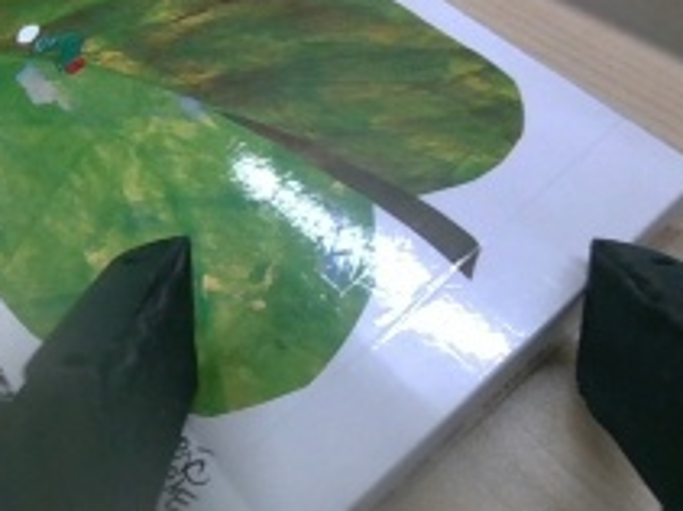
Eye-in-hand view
The z-distance from the camera to the surface at (x=448, y=114) is 0.107m.
The surface at (x=522, y=234) lies at roughly 0.096m from the camera.
For the surface at (x=292, y=360) versus the surface at (x=127, y=30), the deeper object is the surface at (x=127, y=30).
Of the surface at (x=503, y=341) and the surface at (x=315, y=11), the more distant from the viewpoint is the surface at (x=315, y=11).
In the real scene, the surface at (x=522, y=234) and the book seen at (x=179, y=101) are separated by 0.062m, point to point.
From the viewpoint of this photo, the book seen at (x=179, y=101) is 0.120m away.
